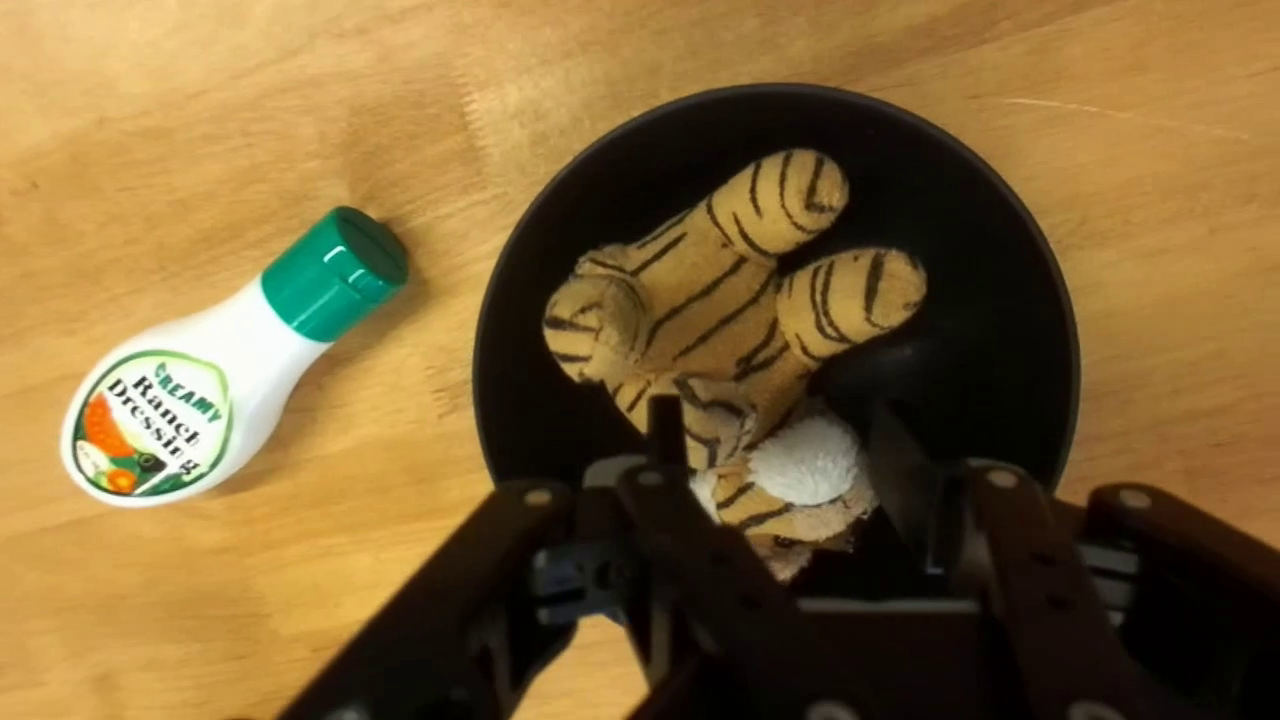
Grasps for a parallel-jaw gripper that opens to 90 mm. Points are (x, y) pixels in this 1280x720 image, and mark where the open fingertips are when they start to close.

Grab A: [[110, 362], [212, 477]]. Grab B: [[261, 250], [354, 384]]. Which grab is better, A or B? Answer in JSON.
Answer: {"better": "B", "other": "finger_hits_object"}

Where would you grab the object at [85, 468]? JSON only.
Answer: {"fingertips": [[175, 298], [304, 443]]}

